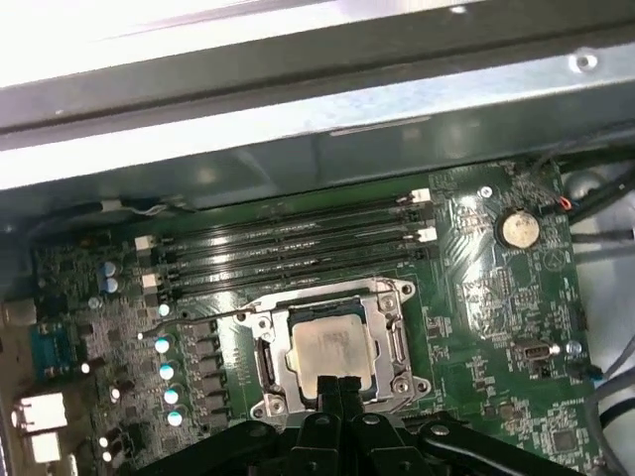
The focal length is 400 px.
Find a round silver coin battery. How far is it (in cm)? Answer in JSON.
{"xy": [518, 228], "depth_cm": 21.3}
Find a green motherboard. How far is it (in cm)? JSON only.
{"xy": [476, 298], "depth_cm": 22.0}
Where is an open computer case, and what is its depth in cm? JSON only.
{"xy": [299, 130], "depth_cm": 7.3}
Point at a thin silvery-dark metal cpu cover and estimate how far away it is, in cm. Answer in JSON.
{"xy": [396, 338], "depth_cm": 21.4}
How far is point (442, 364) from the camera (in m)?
0.221
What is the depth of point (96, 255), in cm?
22.3
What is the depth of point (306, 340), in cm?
21.4
